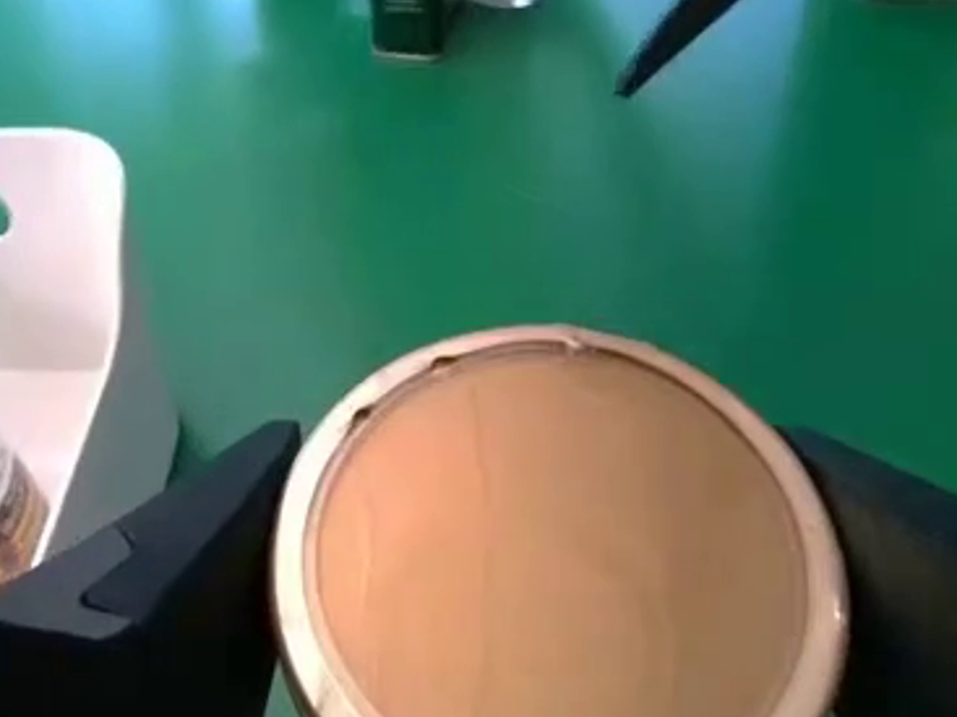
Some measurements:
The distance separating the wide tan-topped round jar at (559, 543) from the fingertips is 2.4 cm.
